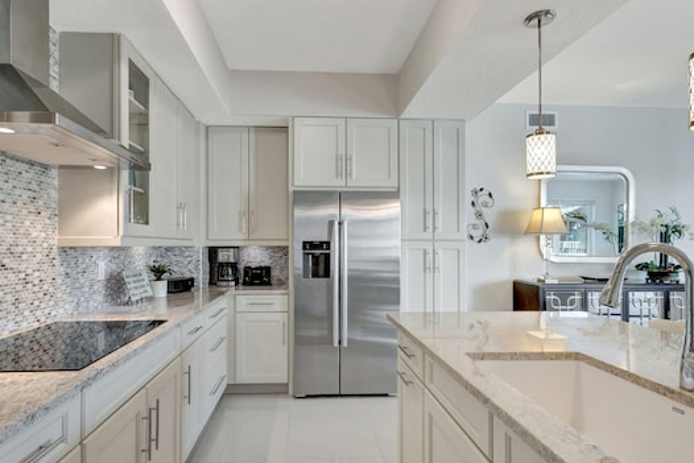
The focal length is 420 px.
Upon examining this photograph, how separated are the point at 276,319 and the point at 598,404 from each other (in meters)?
2.59

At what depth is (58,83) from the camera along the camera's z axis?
207cm

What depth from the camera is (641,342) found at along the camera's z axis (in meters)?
1.71

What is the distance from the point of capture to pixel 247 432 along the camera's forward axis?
2.90m

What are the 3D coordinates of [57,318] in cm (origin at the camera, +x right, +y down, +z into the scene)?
(-148, 45, 210)

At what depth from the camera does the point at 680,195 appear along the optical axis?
180 inches

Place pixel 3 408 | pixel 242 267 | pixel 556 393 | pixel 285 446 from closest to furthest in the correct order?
pixel 3 408 → pixel 556 393 → pixel 285 446 → pixel 242 267

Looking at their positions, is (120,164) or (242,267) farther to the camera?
(242,267)

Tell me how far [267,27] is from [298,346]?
8.03 ft

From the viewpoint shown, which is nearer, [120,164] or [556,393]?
[556,393]

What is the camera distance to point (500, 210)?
438 centimetres

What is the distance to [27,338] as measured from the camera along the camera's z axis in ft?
5.54

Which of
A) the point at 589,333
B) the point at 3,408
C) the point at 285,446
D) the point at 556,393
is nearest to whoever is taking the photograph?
the point at 3,408

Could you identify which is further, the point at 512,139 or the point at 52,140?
the point at 512,139

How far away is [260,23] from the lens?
2.78 metres

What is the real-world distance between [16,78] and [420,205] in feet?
9.71

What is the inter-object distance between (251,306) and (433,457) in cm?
228

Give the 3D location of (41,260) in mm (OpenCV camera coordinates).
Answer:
(-1498, 142, 2003)

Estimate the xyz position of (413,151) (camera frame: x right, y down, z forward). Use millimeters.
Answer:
(583, -711, 3762)

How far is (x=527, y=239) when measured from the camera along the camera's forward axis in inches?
173

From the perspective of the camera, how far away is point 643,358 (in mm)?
1463

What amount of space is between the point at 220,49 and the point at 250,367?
2.56 meters

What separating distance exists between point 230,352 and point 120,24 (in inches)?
101
